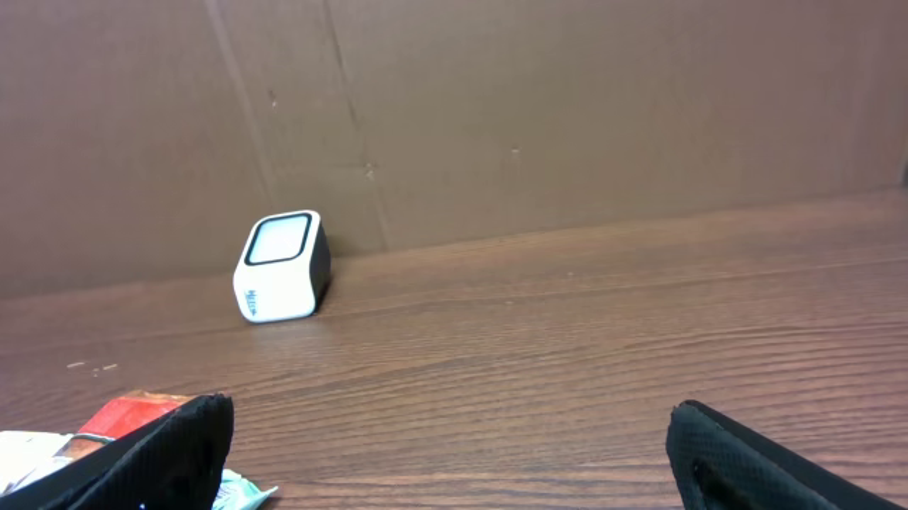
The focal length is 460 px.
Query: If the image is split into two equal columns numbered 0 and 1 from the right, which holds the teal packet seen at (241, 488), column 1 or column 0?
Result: column 1
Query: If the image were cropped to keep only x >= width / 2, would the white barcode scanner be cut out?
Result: yes
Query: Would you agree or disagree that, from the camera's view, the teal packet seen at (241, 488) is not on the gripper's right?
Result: agree
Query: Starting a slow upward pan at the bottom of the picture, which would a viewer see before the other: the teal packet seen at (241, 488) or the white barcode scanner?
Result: the teal packet
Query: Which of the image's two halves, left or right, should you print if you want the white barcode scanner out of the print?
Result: right
